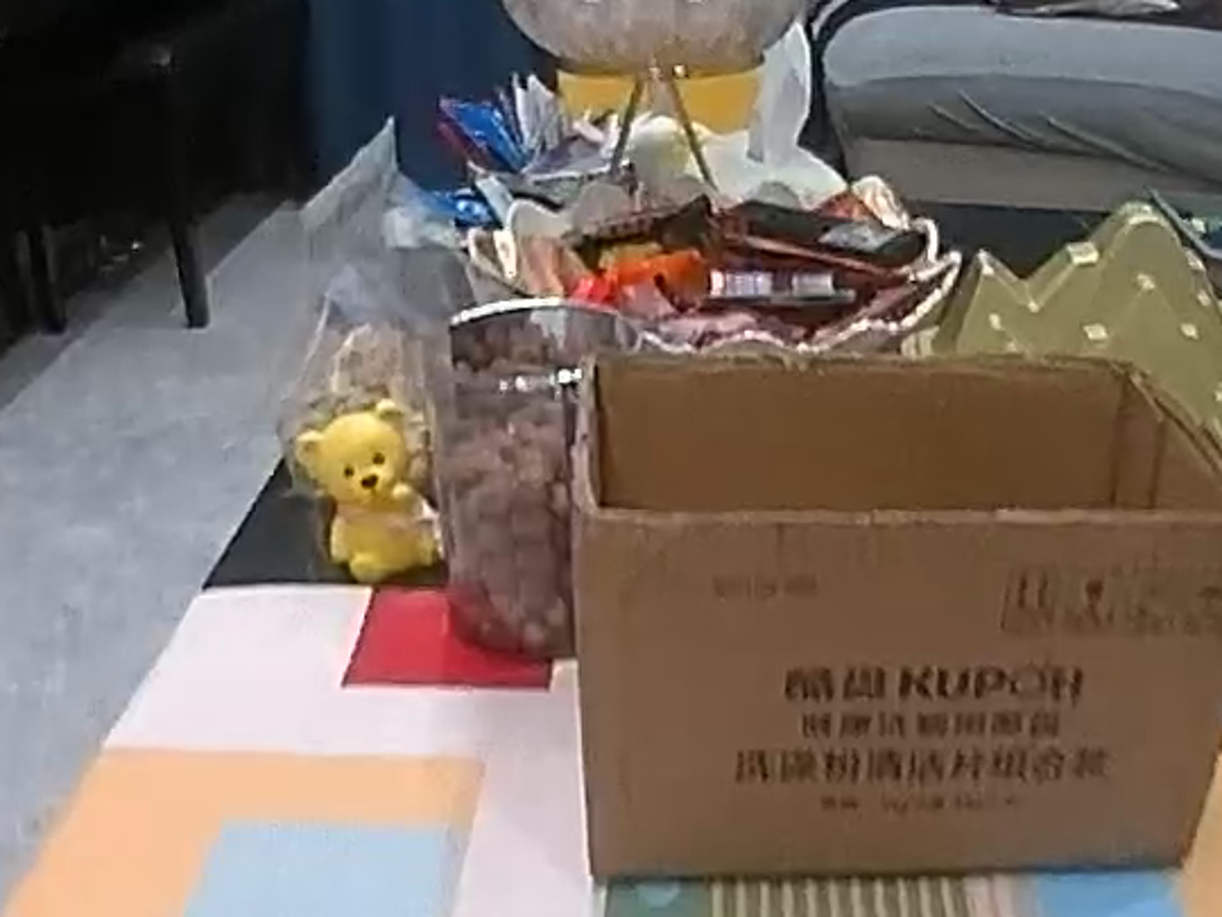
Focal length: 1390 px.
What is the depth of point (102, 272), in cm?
249.7
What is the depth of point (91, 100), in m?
2.006
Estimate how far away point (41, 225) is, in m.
2.182
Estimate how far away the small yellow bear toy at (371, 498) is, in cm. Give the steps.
Real span ≈ 8.9 cm
Opposite edges: (342, 412), (398, 577)
Apparent span = √((398 - 342)² + (577 - 412)²) = 174 px
Depth = focal length × real span / apparent span = 1390 × 8.9 / 174 = 71.1 cm
